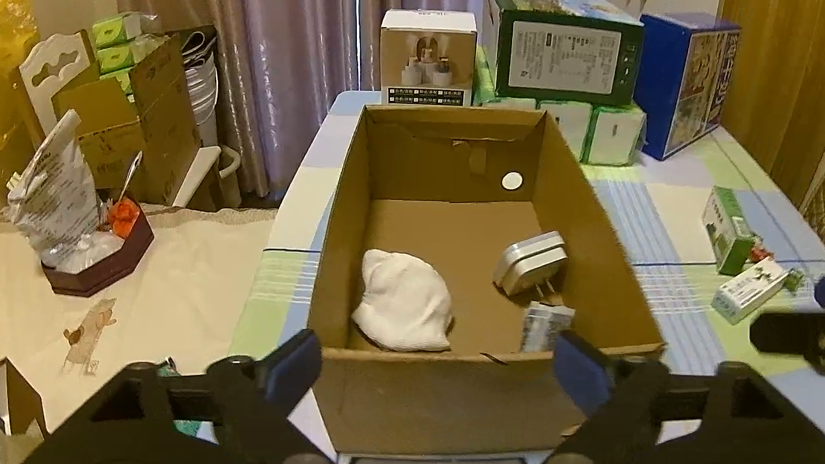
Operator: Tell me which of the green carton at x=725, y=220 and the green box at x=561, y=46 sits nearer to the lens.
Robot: the green carton
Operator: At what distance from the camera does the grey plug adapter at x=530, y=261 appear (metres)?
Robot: approximately 0.406 metres
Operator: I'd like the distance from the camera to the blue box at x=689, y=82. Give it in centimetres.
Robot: approximately 60.7 centimetres
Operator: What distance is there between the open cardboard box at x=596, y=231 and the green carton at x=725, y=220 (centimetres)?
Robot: approximately 25.7 centimetres
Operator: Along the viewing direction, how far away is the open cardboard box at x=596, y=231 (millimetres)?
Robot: approximately 356 millimetres
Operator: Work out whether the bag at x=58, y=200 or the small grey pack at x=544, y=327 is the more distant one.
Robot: the bag
